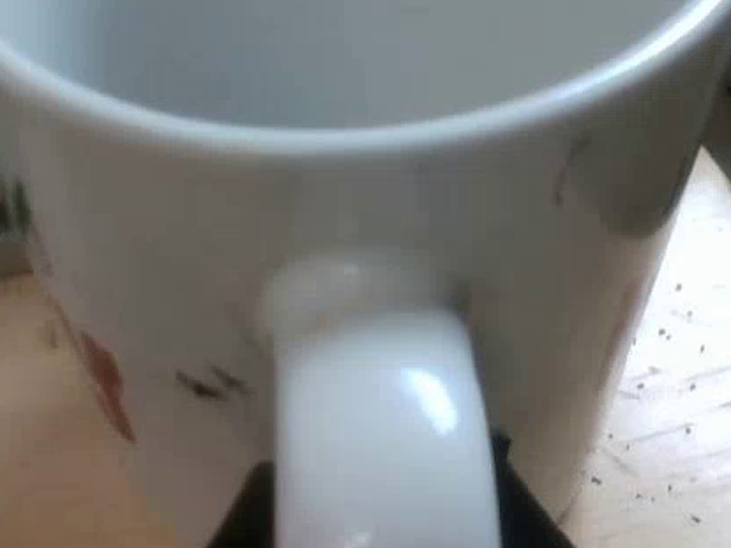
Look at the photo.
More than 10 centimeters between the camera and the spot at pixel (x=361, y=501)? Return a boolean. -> false
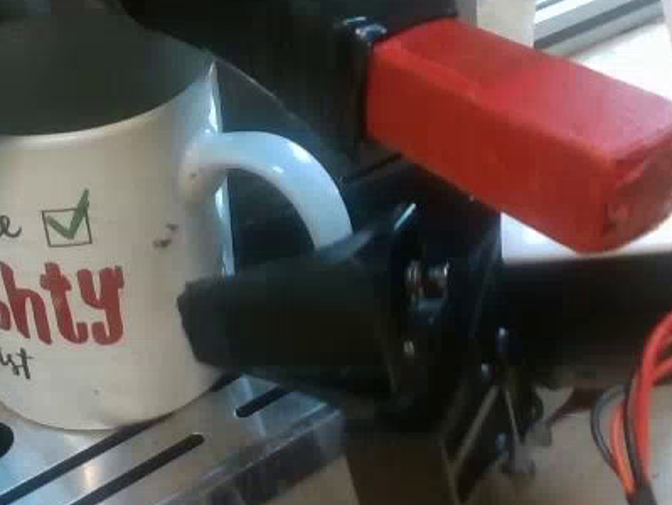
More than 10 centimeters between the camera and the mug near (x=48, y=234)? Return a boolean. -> true
